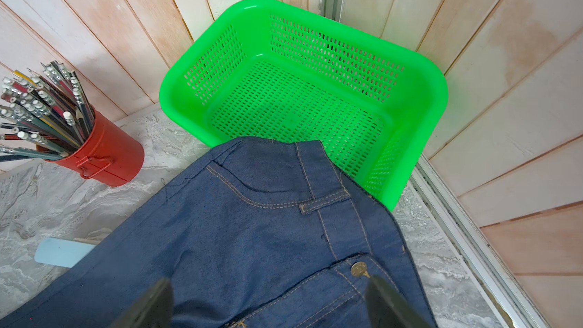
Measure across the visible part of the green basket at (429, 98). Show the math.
Actual span ≈ 38.0 cm
Edge pixels: (186, 52), (427, 140)
Apparent span = √((427 - 186)² + (140 - 52)²) = 257 px
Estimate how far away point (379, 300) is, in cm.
8.6
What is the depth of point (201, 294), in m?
0.29
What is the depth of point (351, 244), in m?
0.26
